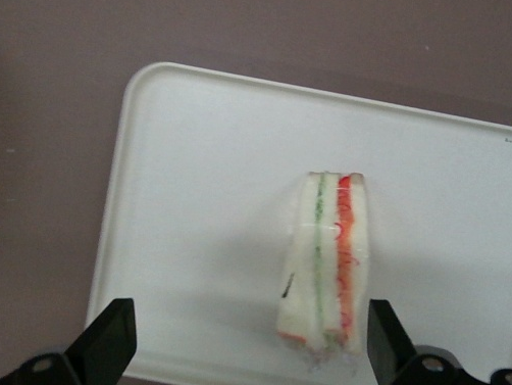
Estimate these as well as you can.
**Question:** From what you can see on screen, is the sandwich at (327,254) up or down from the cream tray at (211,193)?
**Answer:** Down

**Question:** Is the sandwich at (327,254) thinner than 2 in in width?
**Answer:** No

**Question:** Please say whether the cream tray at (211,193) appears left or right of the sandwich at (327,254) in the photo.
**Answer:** Left

